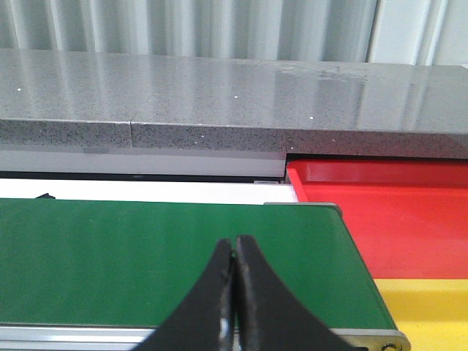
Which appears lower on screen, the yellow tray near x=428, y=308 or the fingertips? the yellow tray near x=428, y=308
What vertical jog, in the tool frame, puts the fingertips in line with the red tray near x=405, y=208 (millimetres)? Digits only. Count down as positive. 153
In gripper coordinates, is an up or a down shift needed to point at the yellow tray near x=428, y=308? down
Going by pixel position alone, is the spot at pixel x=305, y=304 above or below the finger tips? below
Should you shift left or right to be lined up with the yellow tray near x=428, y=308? right
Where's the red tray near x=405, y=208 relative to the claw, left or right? right
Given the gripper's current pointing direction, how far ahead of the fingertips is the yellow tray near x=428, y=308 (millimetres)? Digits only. 156
